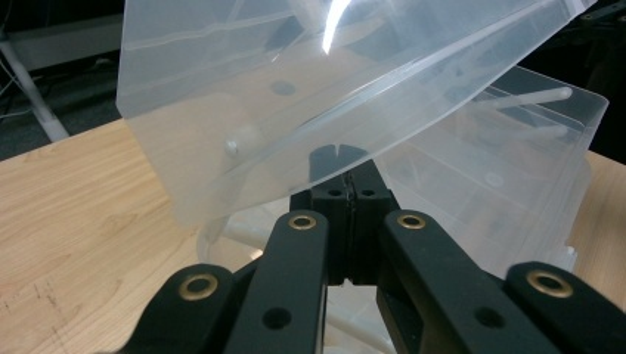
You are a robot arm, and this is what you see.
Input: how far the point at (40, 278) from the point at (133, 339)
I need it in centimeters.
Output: 32.6 centimeters
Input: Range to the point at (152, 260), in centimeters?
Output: 30.3 centimeters
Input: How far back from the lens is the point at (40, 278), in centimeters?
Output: 28.3 centimeters
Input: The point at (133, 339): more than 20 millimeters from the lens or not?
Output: yes
